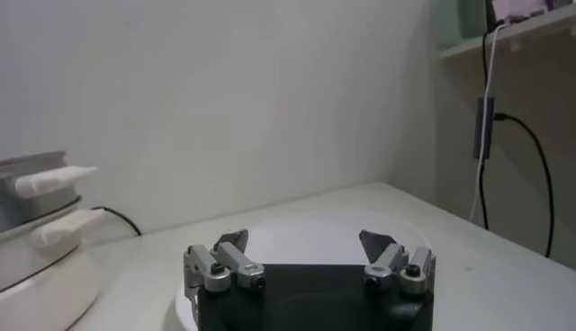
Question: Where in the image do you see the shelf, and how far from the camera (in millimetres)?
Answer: (x=504, y=27), 540mm

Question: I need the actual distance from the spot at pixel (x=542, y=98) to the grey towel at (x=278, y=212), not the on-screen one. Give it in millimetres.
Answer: no grey towel in this image

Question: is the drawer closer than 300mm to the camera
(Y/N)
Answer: drawer not visible

